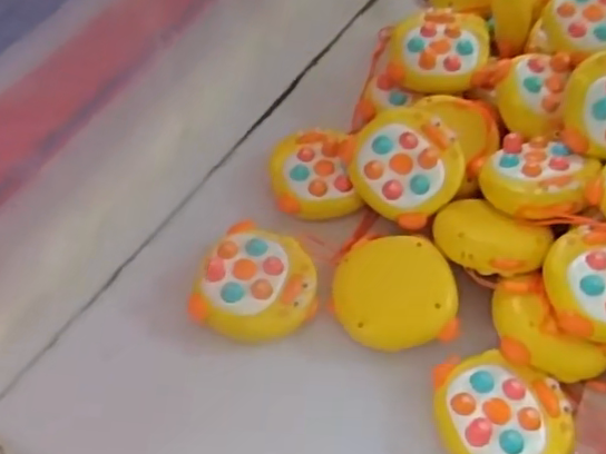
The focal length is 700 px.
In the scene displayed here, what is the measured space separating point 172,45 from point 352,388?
371 mm

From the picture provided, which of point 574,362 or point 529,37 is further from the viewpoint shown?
point 529,37

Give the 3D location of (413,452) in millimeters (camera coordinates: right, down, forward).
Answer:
(72, 146, 452)

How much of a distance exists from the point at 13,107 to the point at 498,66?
0.409m

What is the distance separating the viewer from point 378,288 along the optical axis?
1.603ft

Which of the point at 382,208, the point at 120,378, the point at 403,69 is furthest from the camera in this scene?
the point at 403,69

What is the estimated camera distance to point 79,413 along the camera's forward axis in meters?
0.466

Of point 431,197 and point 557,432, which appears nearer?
point 557,432

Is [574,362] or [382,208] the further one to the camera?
[382,208]

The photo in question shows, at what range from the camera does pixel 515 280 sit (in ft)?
1.607

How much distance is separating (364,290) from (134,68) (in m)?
0.308

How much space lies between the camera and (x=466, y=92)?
62.2 centimetres

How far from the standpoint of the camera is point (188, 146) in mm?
575

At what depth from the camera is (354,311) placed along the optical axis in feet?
1.598

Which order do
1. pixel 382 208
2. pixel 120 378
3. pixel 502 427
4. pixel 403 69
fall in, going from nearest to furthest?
pixel 502 427, pixel 120 378, pixel 382 208, pixel 403 69

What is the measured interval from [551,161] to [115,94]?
0.368 metres

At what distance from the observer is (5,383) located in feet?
1.537

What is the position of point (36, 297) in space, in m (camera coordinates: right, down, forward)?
(-0.189, 0.050, 0.497)

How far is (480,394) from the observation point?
45.1 centimetres

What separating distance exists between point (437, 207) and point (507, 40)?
0.217m

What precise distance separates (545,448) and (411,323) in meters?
0.113

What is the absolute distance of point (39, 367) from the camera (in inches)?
18.84

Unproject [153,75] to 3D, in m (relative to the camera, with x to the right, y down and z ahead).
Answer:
(-0.135, -0.137, 0.630)
